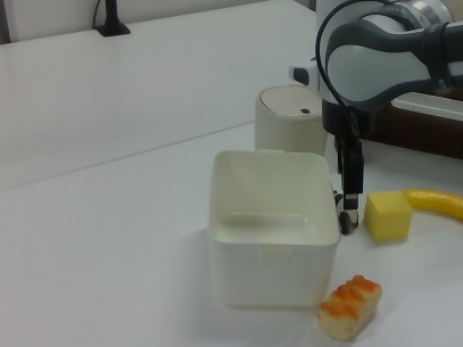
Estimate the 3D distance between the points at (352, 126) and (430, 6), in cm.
20.1
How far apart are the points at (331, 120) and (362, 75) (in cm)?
19.8
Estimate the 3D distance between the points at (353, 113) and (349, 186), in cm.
10.2
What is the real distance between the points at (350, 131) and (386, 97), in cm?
18.5
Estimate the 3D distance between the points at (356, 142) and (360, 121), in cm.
3.4
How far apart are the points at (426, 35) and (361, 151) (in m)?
0.299
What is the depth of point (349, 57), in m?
0.743
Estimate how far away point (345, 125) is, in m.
0.931
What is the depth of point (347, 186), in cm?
94.3
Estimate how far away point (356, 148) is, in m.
0.949
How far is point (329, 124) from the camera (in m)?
0.944
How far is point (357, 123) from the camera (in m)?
0.930
